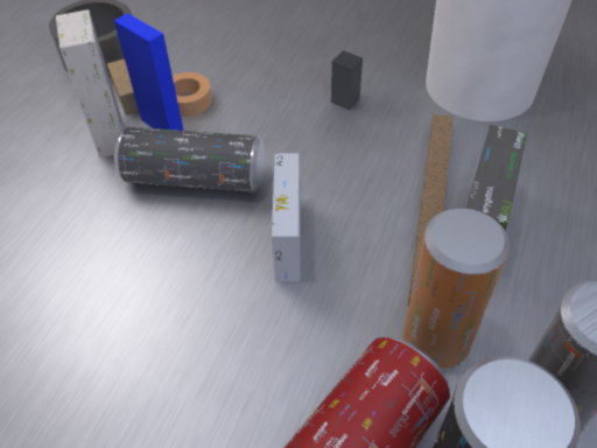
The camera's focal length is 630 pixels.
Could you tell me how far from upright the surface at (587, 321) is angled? 90°.
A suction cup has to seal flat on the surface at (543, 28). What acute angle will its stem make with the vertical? 88°.
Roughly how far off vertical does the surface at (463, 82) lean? 2°.
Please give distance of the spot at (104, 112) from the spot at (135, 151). 2.3 inches.
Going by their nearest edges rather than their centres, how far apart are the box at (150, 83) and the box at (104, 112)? 0.8 inches.
